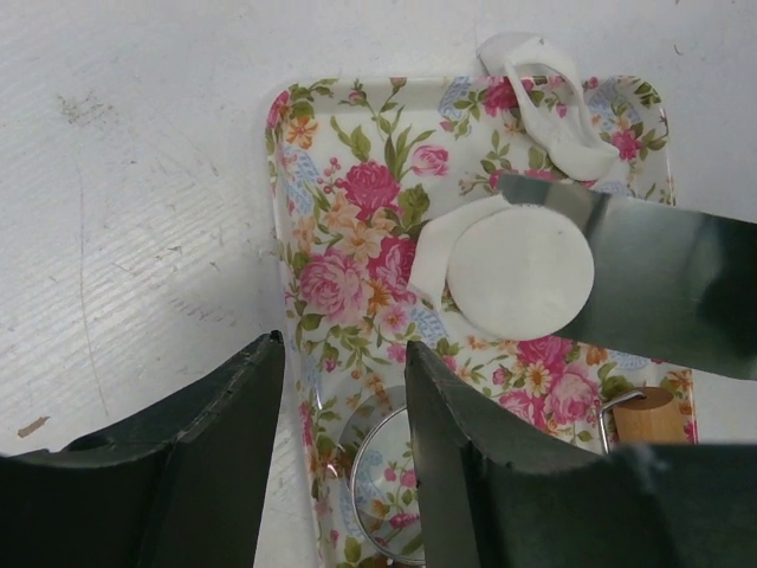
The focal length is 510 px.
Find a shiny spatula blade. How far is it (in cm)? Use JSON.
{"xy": [688, 284], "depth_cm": 20.8}
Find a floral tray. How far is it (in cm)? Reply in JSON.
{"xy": [334, 178], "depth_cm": 23.6}
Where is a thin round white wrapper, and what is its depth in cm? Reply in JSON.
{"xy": [519, 272], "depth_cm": 22.2}
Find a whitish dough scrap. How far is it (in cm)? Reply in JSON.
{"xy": [552, 107], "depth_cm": 26.9}
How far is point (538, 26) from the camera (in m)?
0.269
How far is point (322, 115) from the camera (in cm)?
23.4
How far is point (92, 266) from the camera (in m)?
0.210
